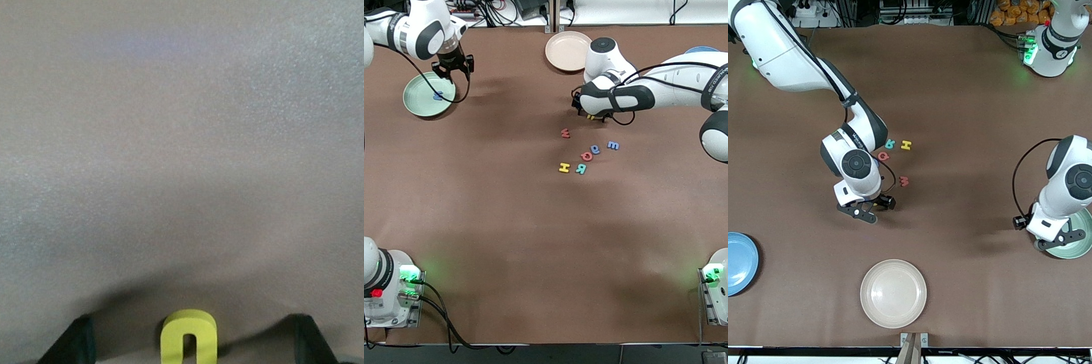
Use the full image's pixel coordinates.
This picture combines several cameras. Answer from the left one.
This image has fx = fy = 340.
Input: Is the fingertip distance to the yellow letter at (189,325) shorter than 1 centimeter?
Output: no
